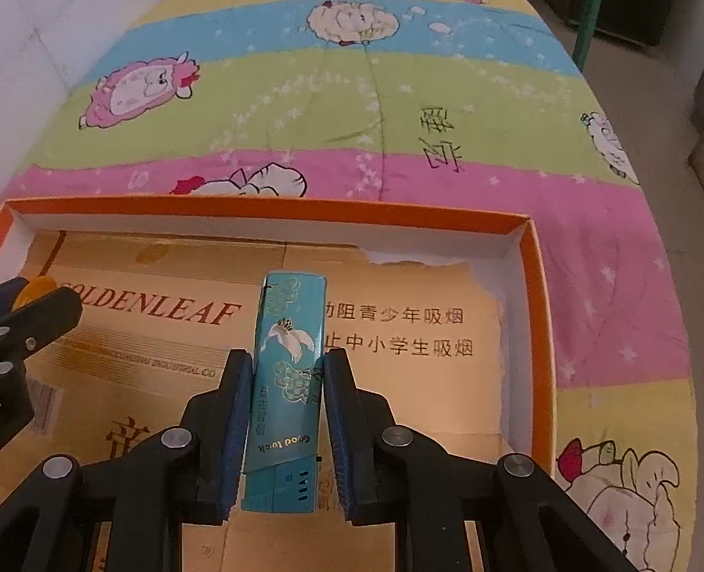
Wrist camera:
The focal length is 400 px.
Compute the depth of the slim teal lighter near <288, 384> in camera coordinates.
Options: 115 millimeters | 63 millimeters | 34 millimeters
115 millimeters
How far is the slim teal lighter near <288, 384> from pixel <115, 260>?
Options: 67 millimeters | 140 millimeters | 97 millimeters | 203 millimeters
140 millimeters
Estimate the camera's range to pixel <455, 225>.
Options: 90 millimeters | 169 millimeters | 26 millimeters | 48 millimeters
169 millimeters
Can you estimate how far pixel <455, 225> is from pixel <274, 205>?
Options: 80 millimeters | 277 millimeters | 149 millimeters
80 millimeters
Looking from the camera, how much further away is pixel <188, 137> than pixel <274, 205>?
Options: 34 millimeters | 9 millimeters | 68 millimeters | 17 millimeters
68 millimeters
